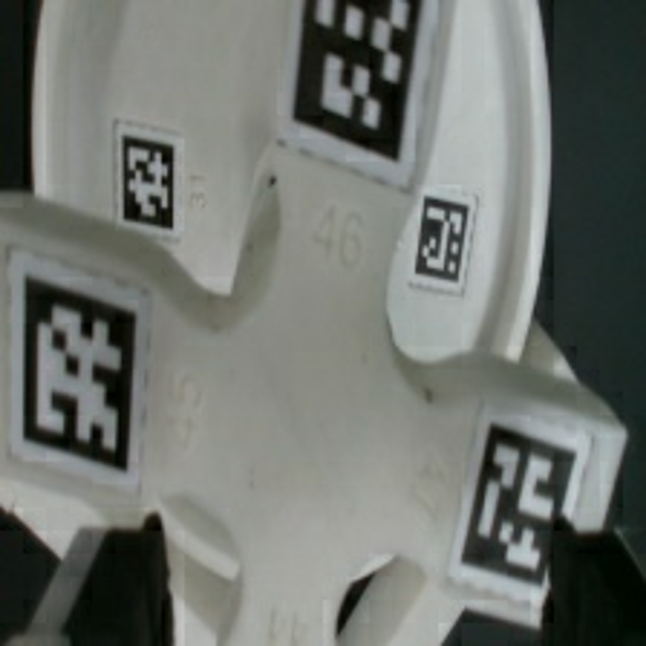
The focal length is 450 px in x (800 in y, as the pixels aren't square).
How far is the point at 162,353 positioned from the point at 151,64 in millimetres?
114

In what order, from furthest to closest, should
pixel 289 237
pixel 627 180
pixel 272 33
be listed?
pixel 627 180
pixel 272 33
pixel 289 237

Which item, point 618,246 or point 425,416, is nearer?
point 425,416

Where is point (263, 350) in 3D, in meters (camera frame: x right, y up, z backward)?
(-0.012, -0.004, -0.088)

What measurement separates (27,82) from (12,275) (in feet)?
0.414

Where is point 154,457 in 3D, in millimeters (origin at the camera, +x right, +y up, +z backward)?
(-35, -16, -91)

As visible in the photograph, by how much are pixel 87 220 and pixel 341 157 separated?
49 mm

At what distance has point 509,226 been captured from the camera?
19.9 centimetres

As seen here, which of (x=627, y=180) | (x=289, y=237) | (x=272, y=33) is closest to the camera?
(x=289, y=237)

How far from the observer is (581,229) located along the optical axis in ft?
0.696

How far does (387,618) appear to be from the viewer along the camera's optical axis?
0.219 meters

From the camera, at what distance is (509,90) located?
18.7 centimetres

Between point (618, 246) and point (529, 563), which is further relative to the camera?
point (618, 246)

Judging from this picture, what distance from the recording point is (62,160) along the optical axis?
0.178 meters

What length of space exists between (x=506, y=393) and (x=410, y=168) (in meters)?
0.034

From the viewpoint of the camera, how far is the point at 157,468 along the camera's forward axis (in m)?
0.092

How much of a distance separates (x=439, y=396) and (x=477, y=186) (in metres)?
0.119

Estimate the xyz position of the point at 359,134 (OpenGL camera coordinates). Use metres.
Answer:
(0.006, 0.018, -0.080)

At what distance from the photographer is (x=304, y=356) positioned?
8.9cm

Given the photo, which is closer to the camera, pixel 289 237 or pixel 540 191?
pixel 289 237

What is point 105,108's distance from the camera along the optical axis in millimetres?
180

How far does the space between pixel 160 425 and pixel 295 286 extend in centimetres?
3.1

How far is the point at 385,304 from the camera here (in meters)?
0.087
